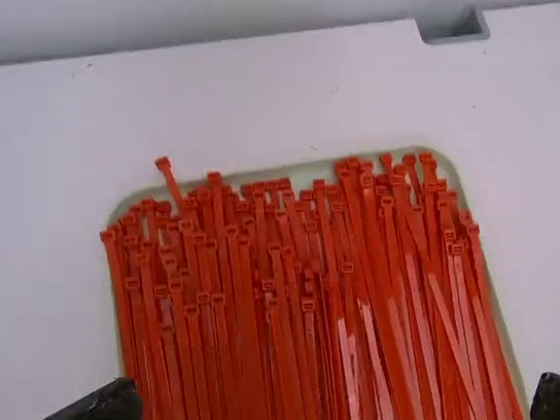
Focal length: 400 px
> how far is the bracket at pixel (452, 22) away from the gripper tips
(A) 1183 millimeters
(B) 401 millimeters
(C) 688 millimeters
(D) 233 millimeters
(B) 401 millimeters
